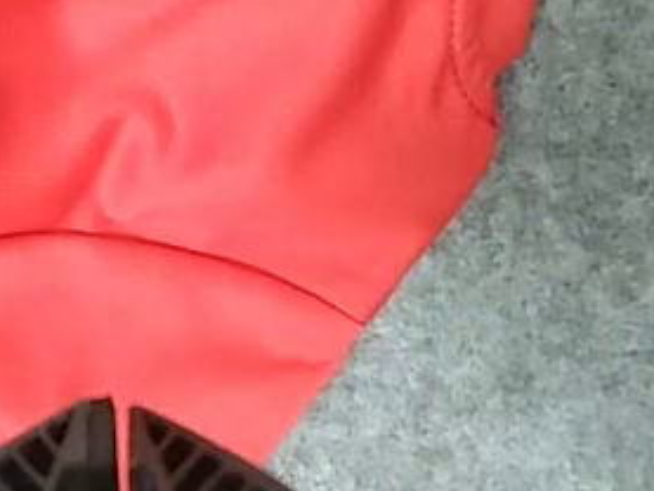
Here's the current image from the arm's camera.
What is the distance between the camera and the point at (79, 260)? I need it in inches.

7.2

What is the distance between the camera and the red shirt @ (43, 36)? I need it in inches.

6.7

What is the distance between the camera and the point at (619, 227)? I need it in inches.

8.9

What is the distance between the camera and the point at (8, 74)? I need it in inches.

6.6

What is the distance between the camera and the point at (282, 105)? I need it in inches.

7.3

